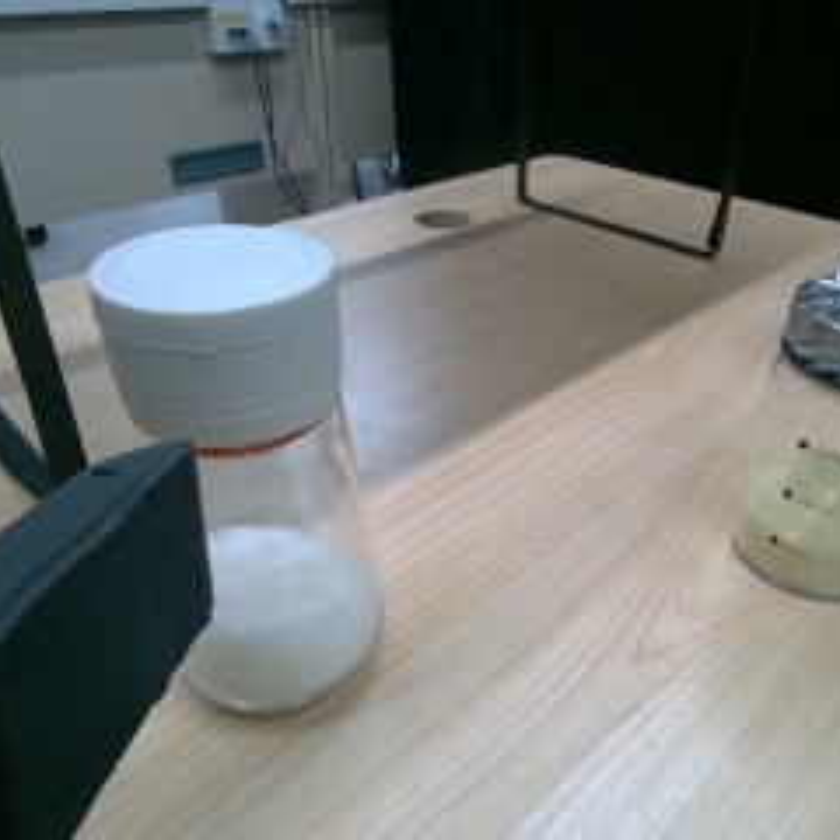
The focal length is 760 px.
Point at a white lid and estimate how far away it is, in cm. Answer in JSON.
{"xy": [208, 288], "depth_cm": 18.5}
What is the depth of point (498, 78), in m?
1.526
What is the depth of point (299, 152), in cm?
174.2
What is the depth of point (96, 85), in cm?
141.7
